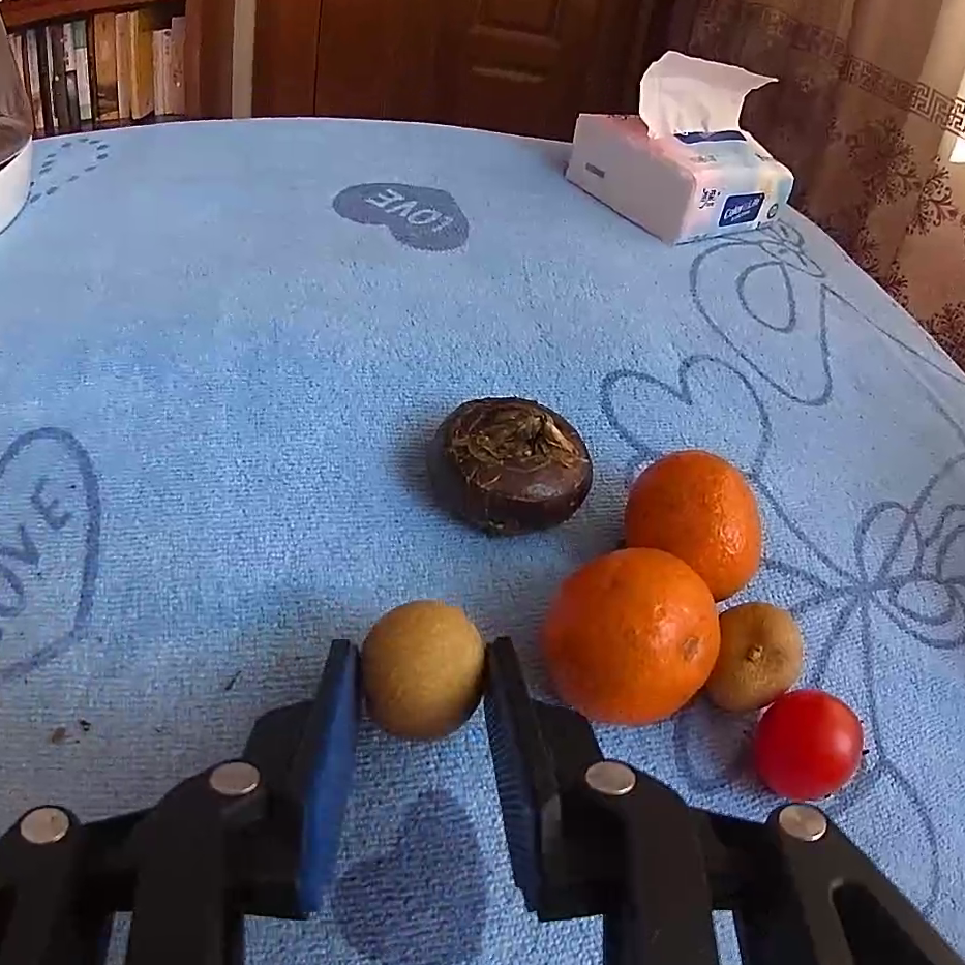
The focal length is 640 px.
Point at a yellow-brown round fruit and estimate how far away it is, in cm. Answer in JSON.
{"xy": [425, 650], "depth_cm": 11.0}
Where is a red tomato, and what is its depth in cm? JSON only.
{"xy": [810, 743], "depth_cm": 11.2}
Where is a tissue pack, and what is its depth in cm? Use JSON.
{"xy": [677, 169], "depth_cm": 28.3}
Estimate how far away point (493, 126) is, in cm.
115.1
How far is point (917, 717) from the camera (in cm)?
13.8
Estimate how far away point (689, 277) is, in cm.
27.9
